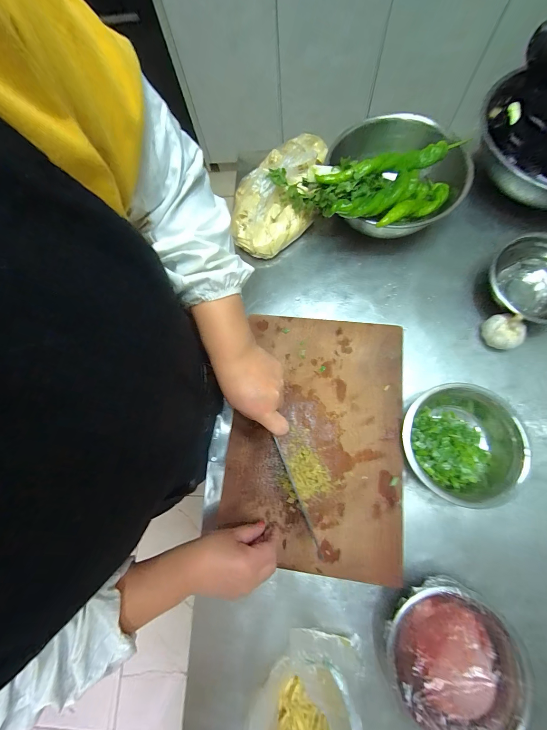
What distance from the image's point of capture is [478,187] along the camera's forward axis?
22.16 inches

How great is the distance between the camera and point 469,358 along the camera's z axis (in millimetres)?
496

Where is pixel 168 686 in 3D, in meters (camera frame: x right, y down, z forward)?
(-0.389, 1.191, 1.030)

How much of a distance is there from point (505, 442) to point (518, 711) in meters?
0.322

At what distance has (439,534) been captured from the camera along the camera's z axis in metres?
0.423

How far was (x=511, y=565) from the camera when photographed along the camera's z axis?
1.322 feet

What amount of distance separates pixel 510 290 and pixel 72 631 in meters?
0.770

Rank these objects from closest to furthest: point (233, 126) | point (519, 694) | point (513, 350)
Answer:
point (519, 694), point (513, 350), point (233, 126)

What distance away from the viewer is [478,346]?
500 millimetres

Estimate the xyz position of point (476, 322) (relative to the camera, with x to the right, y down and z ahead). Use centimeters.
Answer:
(37.3, -7.8, 51.0)

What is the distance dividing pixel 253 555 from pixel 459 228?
66.7cm

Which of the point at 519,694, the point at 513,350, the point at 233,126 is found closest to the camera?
the point at 519,694

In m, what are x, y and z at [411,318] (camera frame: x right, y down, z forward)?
(0.260, -0.087, 0.522)

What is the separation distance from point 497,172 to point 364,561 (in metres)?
0.683

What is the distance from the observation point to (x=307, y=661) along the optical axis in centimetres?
26.3

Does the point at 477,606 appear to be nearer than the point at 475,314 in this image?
Yes

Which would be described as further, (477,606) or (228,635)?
(228,635)

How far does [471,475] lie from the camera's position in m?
0.427

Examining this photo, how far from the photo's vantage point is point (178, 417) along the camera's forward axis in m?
0.356

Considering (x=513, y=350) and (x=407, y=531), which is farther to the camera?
(x=513, y=350)

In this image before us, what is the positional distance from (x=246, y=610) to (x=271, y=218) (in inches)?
26.50

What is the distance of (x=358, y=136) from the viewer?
56.6 cm

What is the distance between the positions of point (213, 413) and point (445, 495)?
349 mm
